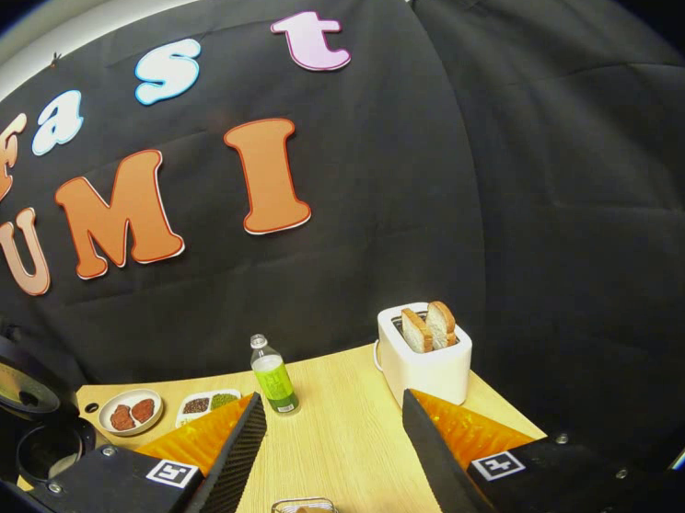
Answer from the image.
Prompt: How far are the point at (532, 153) and the point at (82, 308) from each other?
[A] 133 cm [B] 257 cm
Response: A

Prompt: Could you estimate how far the point at (183, 459) is from the camera?
[A] 7 cm [B] 11 cm
Response: A

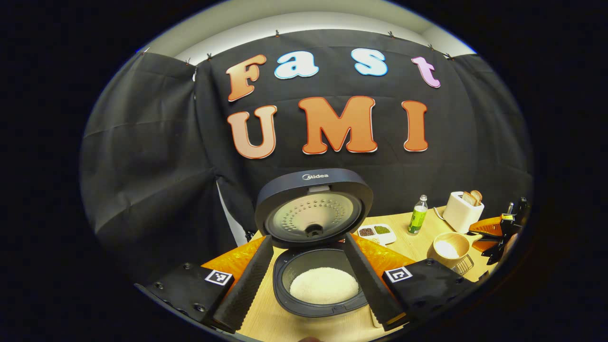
Prompt: How far are the point at (318, 132) and the point at (225, 192) from each other?
[A] 153 cm [B] 108 cm [C] 76 cm [D] 216 cm
Response: C

Prompt: Could you estimate how far the point at (226, 128) is from the camera?
[A] 84 cm [B] 42 cm
Response: A

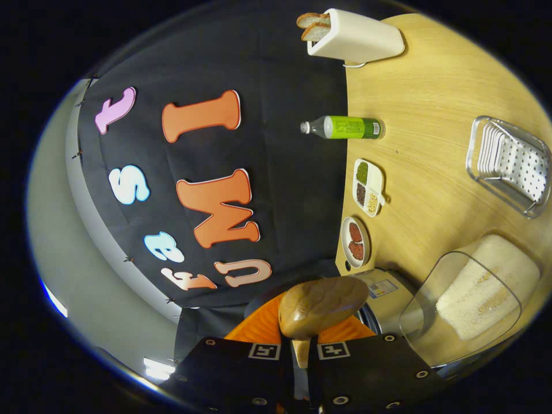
Prompt: How far are the point at (403, 101) and the point at (263, 213) from each other?
[A] 70 cm [B] 145 cm
Response: A

Prompt: Could you estimate how far the point at (403, 101) is from the camera?
[A] 27 cm [B] 12 cm
Response: A

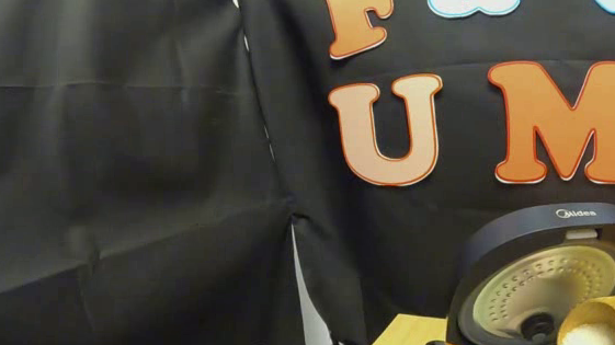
Prompt: How far are the point at (531, 19) and the point at (239, 184) from each other?
[A] 11 cm [B] 89 cm [C] 44 cm [D] 21 cm
Response: B

Prompt: Could you estimate how far the point at (339, 52) is from the camera?
[A] 62 cm [B] 149 cm [C] 96 cm
Response: C

